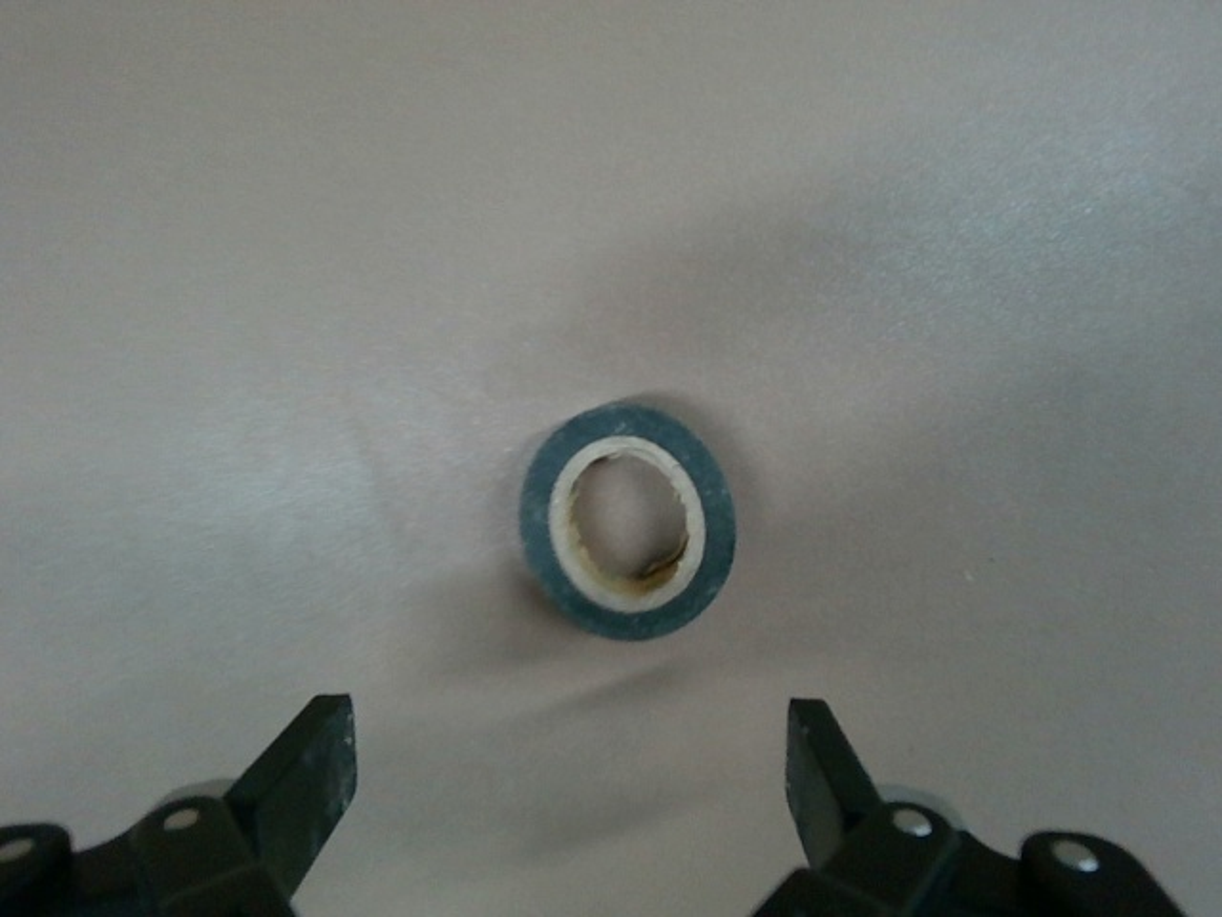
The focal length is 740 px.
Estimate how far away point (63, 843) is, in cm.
10.3
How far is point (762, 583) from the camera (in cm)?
18.7
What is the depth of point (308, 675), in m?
0.192
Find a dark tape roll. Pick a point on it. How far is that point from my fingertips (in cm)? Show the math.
Where the fingertips would meet: at (570, 746), depth ≈ 16.4 cm
Dark tape roll: at (646, 606), depth ≈ 17.5 cm
Forward = object depth − fingertip depth = 17.5 − 16.4 = 1.1 cm
Right of the fingertips ≈ 1.7 cm
Down from the fingertips ≈ -2.9 cm
Total distance = √(forward² + right² + down²) = √(1.1² + 1.7² + (-2.9)²) = 3.5 cm
